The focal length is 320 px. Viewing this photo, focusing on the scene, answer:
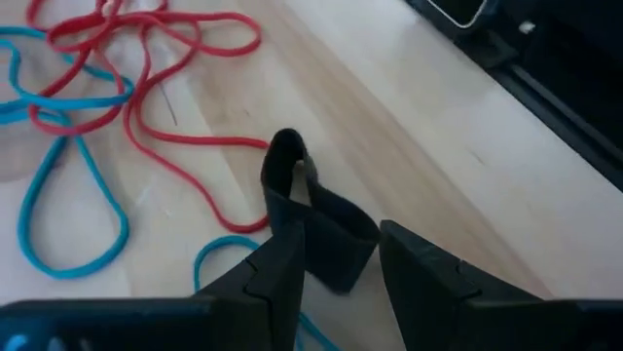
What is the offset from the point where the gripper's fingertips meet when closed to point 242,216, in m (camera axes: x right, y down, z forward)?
(-0.036, -0.005, 0.006)

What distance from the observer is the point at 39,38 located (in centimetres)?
15.4

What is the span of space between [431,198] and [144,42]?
0.512 ft

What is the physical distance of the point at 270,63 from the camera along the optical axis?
0.517ft

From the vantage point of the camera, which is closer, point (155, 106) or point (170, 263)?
point (170, 263)

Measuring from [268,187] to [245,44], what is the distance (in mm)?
94

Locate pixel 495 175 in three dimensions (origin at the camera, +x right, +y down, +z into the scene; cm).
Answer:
(7.8, -0.2, 13.4)

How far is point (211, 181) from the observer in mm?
122

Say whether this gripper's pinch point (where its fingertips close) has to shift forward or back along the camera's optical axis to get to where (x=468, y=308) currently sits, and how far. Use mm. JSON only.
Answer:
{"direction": "back", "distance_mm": 54}

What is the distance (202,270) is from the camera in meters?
0.105

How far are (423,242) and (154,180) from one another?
99mm

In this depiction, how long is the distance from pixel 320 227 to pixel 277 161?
34 millimetres

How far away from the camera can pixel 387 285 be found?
0.095 m

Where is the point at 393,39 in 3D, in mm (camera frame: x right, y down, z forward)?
(44, -78, 175)

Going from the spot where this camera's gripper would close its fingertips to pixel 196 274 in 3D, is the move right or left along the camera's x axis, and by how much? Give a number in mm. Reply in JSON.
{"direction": "left", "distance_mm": 49}

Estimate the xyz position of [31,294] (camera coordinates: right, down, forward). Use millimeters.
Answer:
(-88, 36, 97)

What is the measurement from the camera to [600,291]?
112 mm

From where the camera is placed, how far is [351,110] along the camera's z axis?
0.146 meters

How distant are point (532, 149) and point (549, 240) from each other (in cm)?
4.4

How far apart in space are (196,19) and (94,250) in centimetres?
12.8

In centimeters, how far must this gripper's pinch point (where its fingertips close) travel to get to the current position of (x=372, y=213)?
1.7

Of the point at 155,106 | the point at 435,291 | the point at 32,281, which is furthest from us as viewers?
the point at 155,106

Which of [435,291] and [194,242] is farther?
[194,242]

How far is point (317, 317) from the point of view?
0.327 ft

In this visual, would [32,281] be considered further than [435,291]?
Yes

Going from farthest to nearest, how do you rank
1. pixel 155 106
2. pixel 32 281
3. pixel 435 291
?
1. pixel 155 106
2. pixel 32 281
3. pixel 435 291

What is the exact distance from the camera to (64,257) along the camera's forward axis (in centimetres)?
10.3
